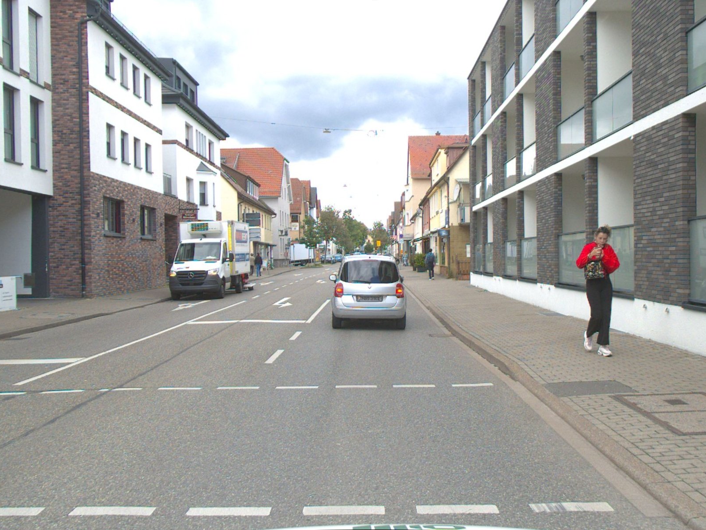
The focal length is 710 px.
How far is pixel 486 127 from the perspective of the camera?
93.9 ft

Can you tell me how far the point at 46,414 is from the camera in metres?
7.25

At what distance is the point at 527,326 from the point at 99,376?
8.22 m

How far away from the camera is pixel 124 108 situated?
96.9 feet

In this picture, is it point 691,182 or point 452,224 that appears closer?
point 691,182

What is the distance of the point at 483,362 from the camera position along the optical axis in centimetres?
1025

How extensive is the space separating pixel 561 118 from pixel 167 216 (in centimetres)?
2481

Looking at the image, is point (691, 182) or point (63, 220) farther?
point (63, 220)

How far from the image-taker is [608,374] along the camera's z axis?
27.5ft

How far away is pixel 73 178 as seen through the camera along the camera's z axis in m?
25.9

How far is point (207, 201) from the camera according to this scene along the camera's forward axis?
4308 cm

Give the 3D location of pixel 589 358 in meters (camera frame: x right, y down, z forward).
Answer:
(3.18, 1.20, 9.50)

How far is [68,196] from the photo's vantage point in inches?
1019

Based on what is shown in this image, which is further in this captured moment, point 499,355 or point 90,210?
point 90,210

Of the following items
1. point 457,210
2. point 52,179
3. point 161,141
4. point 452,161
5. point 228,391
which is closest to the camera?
point 228,391

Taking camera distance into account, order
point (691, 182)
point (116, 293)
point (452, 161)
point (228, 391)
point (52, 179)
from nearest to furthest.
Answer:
point (228, 391), point (691, 182), point (52, 179), point (116, 293), point (452, 161)

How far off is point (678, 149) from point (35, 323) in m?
14.7

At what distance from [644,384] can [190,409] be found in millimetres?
4836

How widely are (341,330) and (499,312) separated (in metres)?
4.80

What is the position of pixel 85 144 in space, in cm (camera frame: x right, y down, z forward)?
(-960, -414, 2585)

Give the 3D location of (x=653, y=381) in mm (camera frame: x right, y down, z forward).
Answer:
(3330, 1233, 7820)

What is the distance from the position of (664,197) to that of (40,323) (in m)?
14.3

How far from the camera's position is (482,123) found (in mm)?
29812
